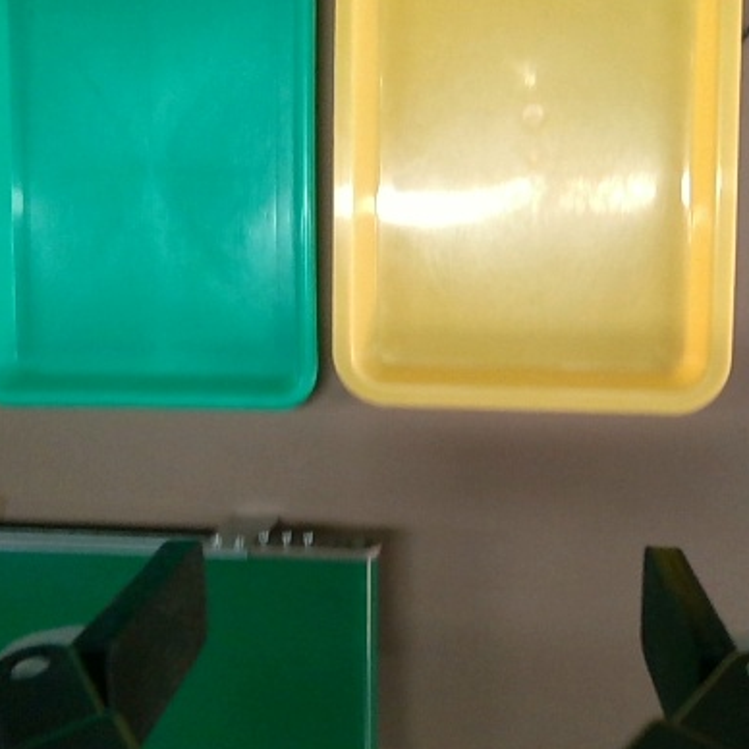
<question>The yellow tray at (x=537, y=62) sideways from the fingers: how far? Use a full sentence.</question>
<answer>To be in line with the yellow tray, the fingertips should slide 54 millimeters right.</answer>
<question>How far off is the yellow tray from whoever took this picture? Use a full sentence.</question>
<answer>The range from the camera to the yellow tray is 512 millimeters.</answer>
<question>In the end effector frame, what up/down move lines me up with the yellow tray? Use a full sentence.</question>
<answer>From the hand camera's perspective, the yellow tray is offset from the gripper centerline by 176 millimeters up.</answer>
